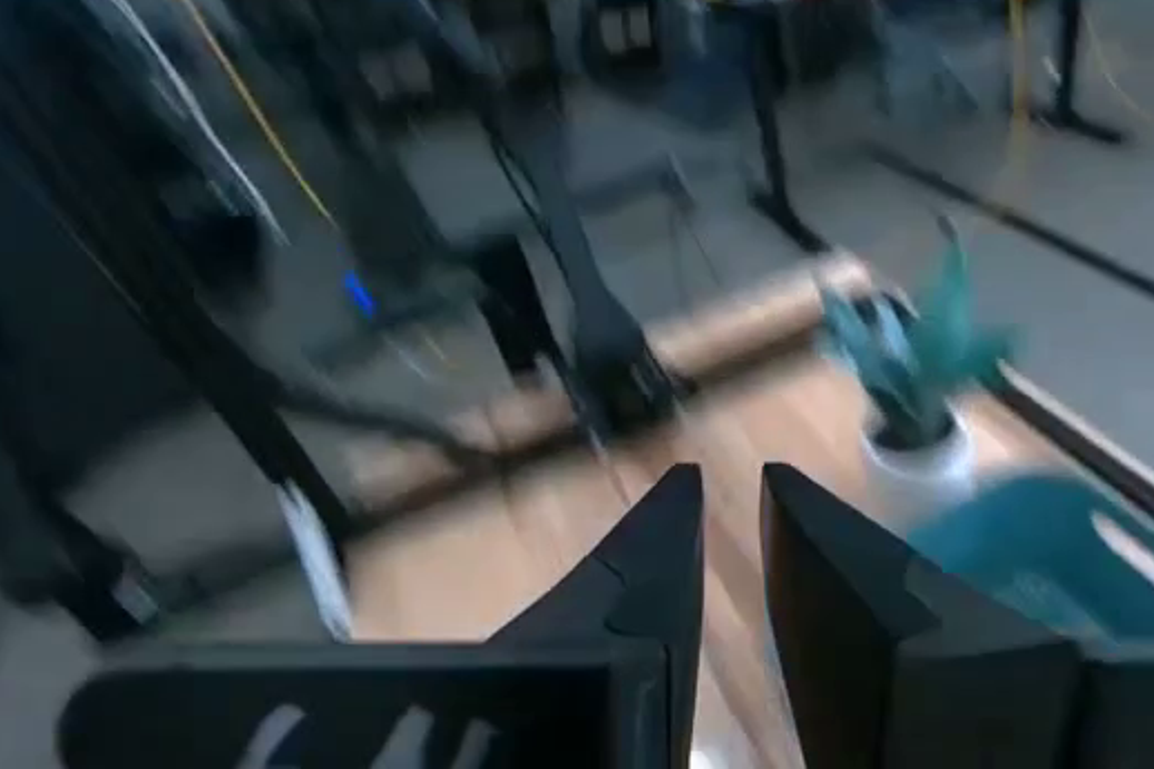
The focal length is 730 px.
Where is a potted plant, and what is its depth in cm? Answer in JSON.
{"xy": [921, 355], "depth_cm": 65.8}
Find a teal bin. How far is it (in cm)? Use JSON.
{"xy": [1045, 544], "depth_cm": 59.1}
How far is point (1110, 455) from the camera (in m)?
0.674
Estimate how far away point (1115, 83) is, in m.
3.396
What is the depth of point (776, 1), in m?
2.471
